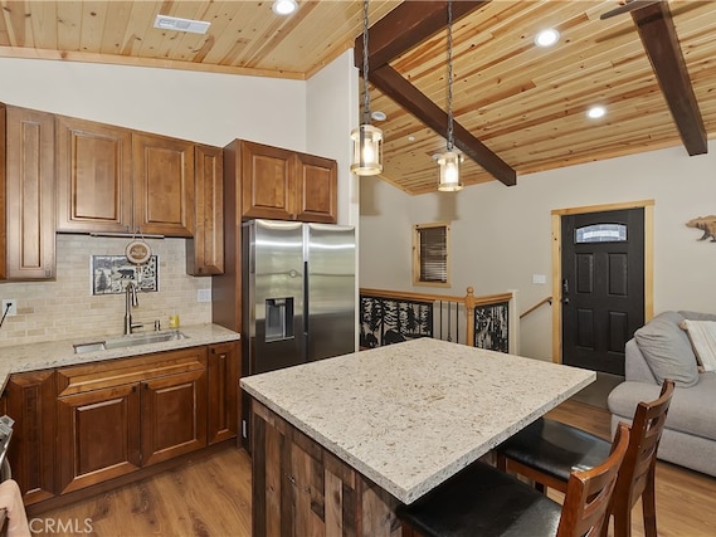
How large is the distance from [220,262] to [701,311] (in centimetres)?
484

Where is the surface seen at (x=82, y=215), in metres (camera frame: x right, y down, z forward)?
(-1.75, -0.34, 2.48)

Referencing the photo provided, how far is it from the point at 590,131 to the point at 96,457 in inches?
207

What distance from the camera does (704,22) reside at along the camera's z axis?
268 centimetres

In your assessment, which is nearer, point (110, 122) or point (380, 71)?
point (110, 122)

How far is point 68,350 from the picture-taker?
2400mm

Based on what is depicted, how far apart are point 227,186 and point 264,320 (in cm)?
109

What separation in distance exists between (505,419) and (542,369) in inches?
26.5

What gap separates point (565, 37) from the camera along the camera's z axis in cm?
296

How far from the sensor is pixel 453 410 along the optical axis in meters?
1.28

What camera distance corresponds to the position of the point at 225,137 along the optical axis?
3.38 meters

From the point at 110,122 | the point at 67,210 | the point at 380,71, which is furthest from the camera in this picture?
the point at 380,71

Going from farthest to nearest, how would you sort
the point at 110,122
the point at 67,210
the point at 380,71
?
1. the point at 380,71
2. the point at 110,122
3. the point at 67,210

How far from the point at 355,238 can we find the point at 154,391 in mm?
1822

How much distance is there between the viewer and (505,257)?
18.5ft

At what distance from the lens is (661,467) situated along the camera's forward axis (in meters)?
2.67

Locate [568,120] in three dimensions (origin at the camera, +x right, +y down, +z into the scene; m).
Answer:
(2.24, -1.58, 4.03)

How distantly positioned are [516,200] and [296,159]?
11.8 feet

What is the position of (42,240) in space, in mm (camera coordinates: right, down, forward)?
(-1906, -168, 2363)

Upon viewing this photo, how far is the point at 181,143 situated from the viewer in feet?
9.33

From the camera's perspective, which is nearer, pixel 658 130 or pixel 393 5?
pixel 393 5

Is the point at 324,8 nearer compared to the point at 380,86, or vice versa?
the point at 324,8

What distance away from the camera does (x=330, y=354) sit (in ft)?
10.3
